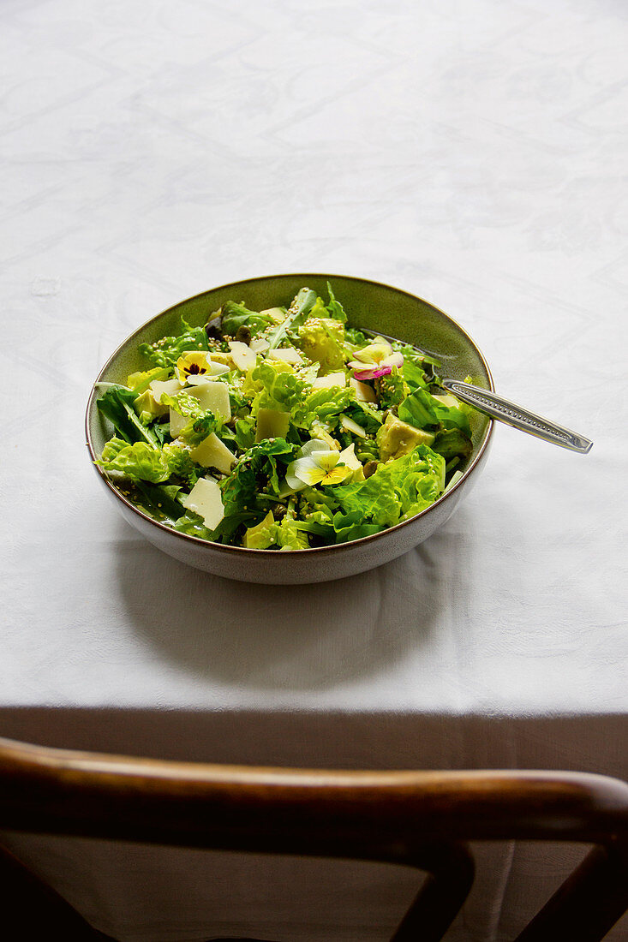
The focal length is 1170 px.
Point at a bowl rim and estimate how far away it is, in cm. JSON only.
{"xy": [311, 548], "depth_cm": 66.3}
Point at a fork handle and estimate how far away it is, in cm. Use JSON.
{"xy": [517, 415], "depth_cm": 71.6}
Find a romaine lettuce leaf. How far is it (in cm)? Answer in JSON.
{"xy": [393, 490], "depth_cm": 68.5}
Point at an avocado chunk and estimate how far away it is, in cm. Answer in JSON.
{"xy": [400, 438], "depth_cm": 72.6}
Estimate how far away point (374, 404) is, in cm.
76.2
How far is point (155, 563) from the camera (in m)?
0.742
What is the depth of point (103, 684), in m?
0.677
